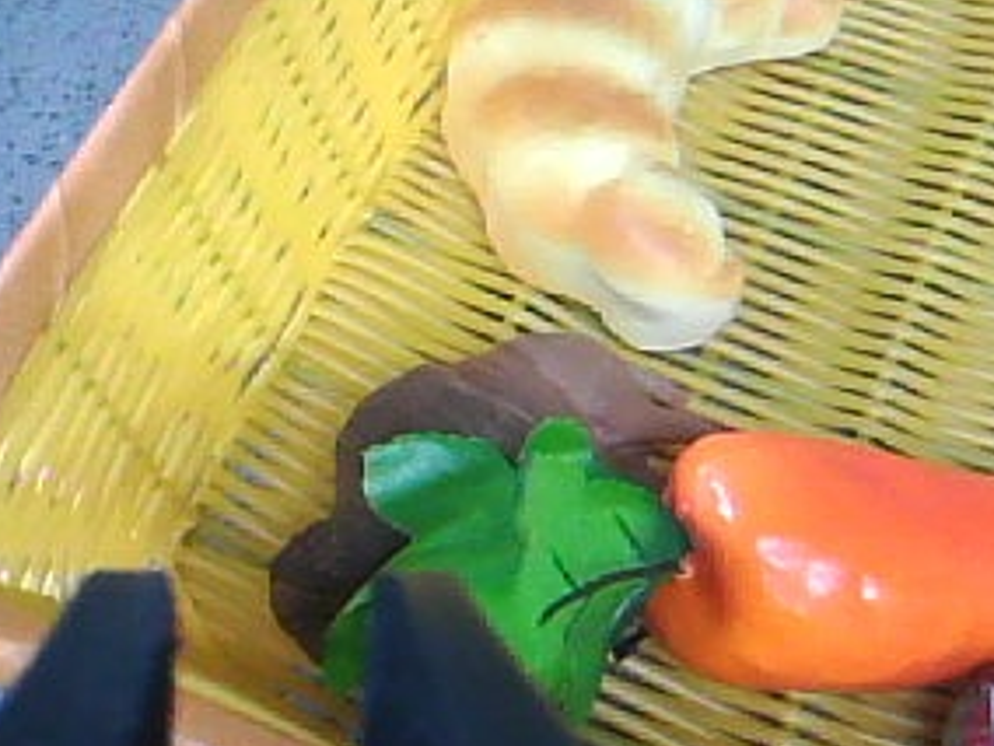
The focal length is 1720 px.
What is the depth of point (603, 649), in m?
0.265
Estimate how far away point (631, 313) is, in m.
0.332
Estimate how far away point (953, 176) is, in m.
0.372
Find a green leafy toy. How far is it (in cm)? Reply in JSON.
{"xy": [554, 544], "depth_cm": 24.8}
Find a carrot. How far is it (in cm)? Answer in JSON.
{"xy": [845, 565], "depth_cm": 26.3}
